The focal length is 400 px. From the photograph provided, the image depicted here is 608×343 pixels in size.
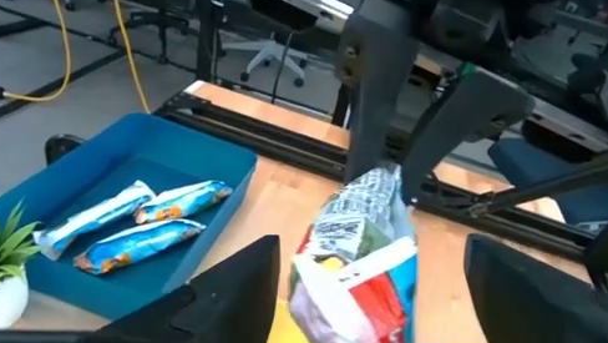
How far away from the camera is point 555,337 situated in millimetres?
65

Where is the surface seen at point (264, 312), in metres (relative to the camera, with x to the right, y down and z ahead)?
(-0.009, 0.032, 0.090)

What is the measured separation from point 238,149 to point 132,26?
2946 millimetres

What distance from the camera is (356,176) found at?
0.164 meters

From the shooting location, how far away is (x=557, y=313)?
6.4cm

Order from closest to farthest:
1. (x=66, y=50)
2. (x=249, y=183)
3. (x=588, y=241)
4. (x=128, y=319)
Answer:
(x=128, y=319)
(x=249, y=183)
(x=588, y=241)
(x=66, y=50)

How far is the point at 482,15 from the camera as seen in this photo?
14.8 centimetres

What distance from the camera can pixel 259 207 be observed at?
562 millimetres

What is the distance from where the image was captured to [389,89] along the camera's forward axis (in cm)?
16.1

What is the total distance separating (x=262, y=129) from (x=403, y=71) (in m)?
0.551

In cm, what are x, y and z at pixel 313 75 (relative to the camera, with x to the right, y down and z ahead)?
(7.8, -75.5, 320.2)

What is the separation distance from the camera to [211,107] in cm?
71.0

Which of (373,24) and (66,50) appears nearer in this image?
(373,24)

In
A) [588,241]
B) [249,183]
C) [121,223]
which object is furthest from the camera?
[588,241]

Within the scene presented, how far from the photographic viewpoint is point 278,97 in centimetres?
276.4

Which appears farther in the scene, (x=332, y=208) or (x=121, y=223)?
(x=121, y=223)

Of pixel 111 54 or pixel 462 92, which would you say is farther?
pixel 111 54

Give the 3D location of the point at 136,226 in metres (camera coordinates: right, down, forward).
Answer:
(-0.193, 0.064, 0.473)

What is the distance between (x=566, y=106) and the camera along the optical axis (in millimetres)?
160

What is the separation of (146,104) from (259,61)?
104.4 centimetres

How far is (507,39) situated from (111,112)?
7.634 ft

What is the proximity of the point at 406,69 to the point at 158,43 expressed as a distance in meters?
3.145

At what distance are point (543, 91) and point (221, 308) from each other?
157 millimetres
